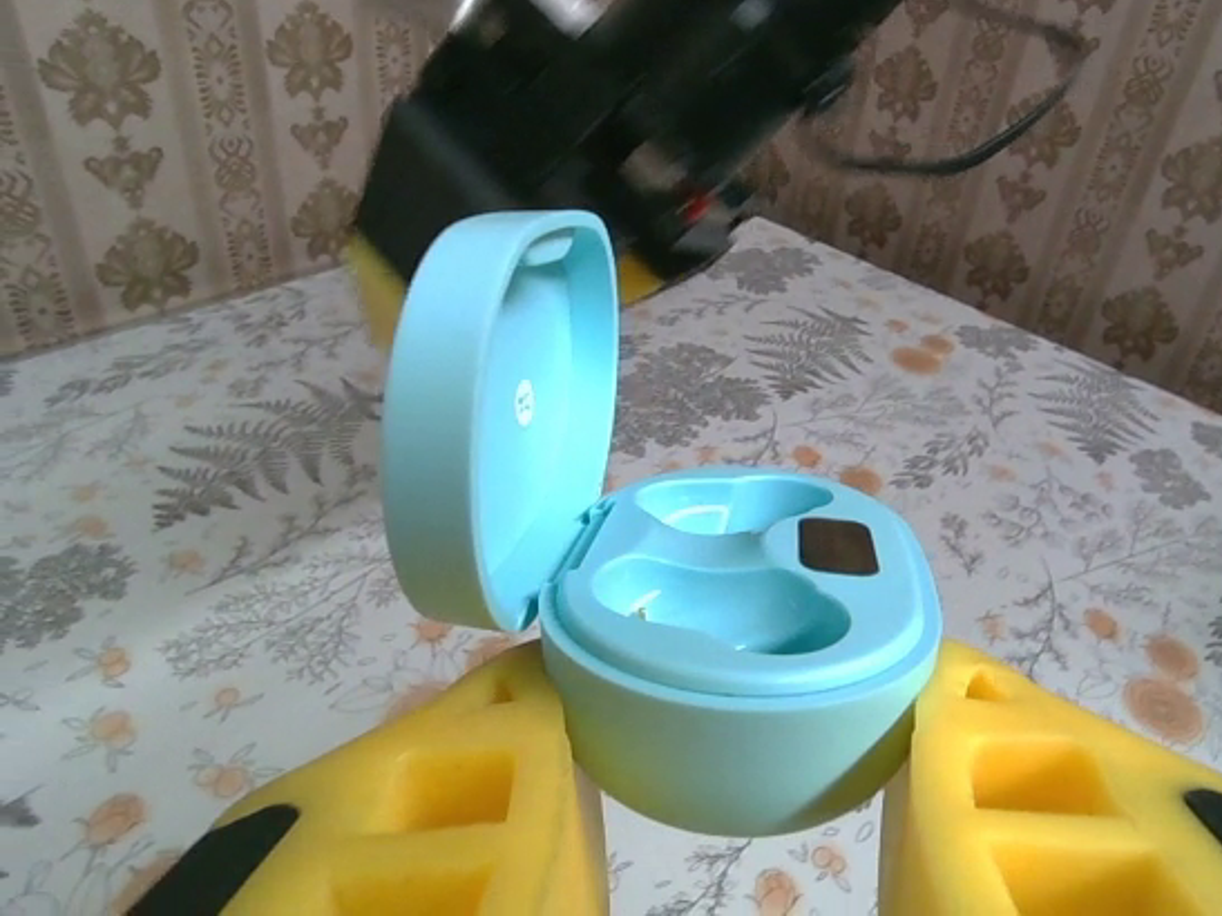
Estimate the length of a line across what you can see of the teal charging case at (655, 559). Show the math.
Real size ≈ 5.6 cm
Opposite edges: (403, 308), (881, 784)
Size in pixels = √((881 − 403)² + (784 − 308)²) = 675 px
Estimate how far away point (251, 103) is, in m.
0.634
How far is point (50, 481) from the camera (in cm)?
46.6
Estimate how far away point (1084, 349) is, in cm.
82.4
